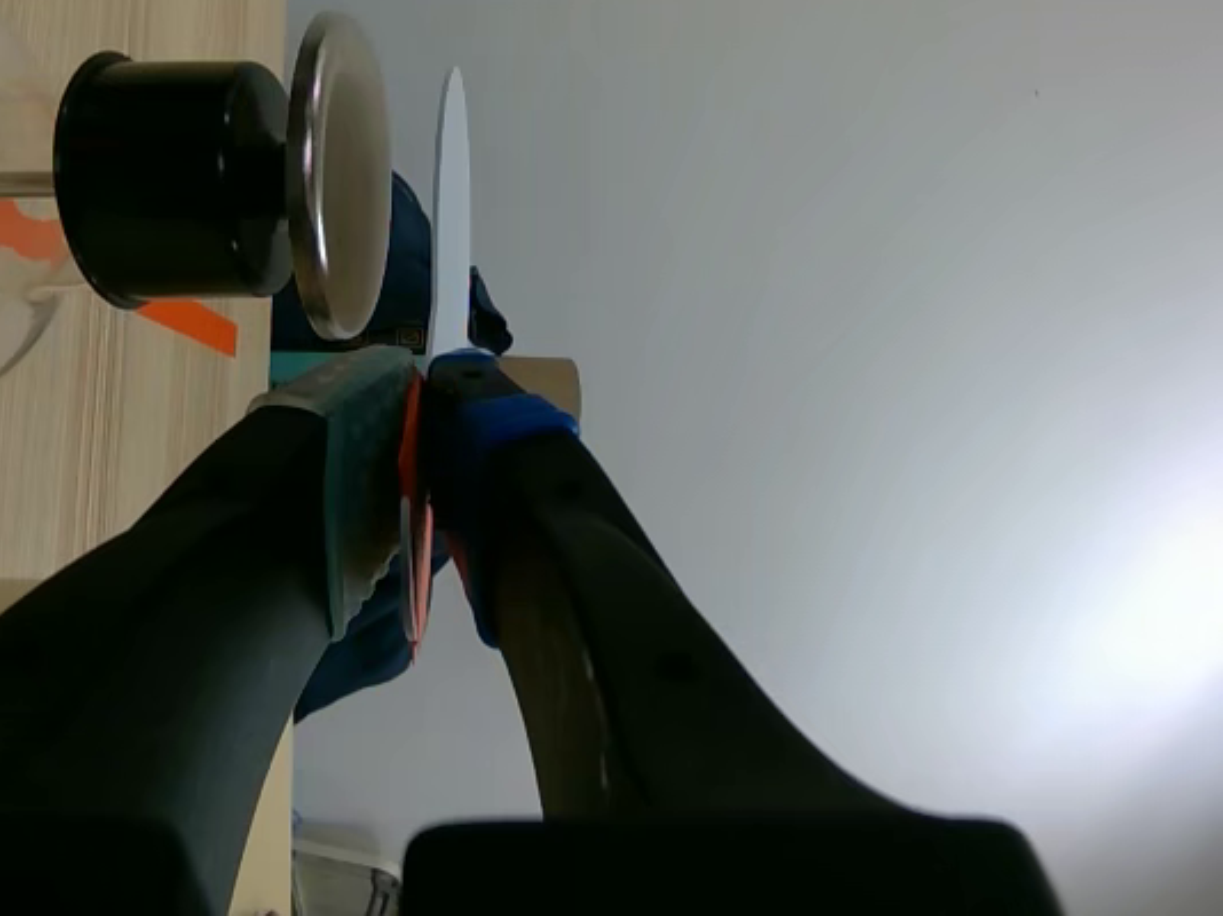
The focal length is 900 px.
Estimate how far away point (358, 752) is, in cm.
183.3
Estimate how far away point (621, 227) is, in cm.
112.7
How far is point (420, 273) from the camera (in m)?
0.693
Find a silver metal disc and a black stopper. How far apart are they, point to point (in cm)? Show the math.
Silver metal disc: at (344, 170), depth ≈ 13.6 cm
Black stopper: at (170, 179), depth ≈ 12.4 cm
Offset in the image plane ≈ 2.2 cm
Depth offset = 13.6 − 12.4 = 1.2 cm
Straight-line distance = √(offset in the image plane² + depth offset²) = √(2.2² + 1.2²) = 2.5 cm
